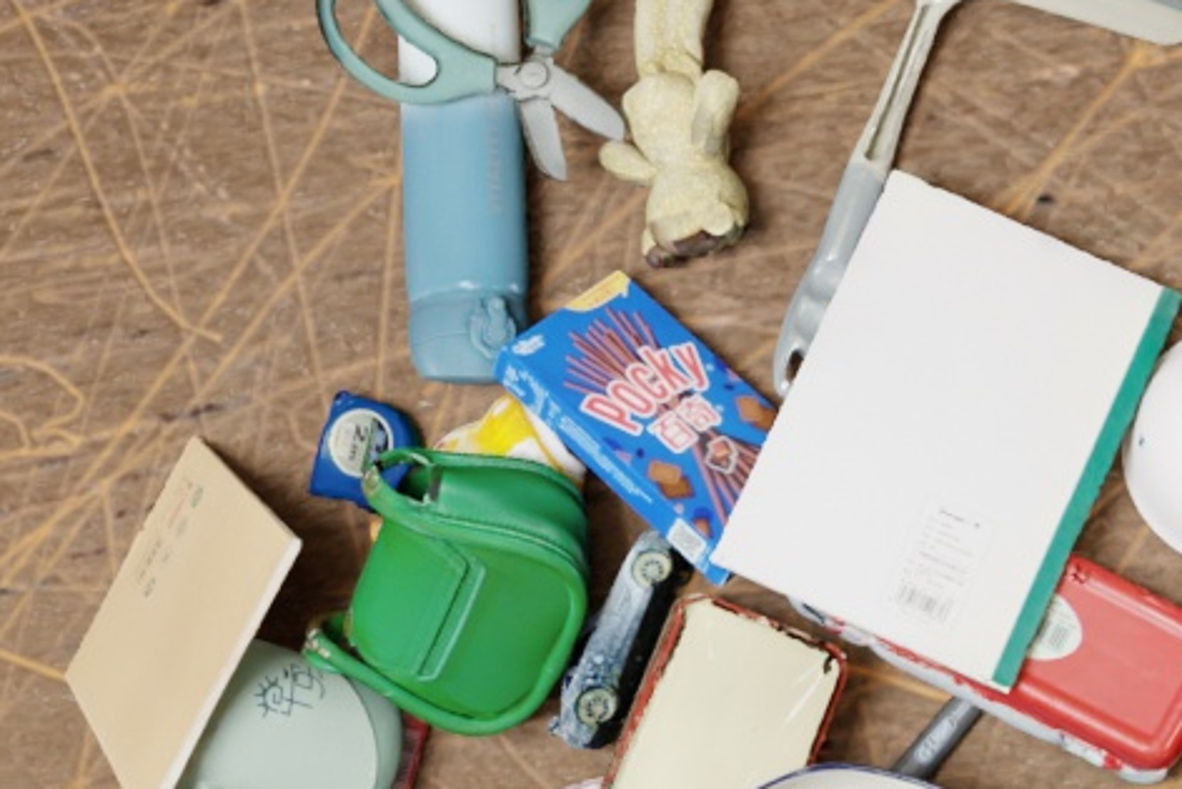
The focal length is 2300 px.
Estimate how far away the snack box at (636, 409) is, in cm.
111.2
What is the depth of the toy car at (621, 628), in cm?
111.4
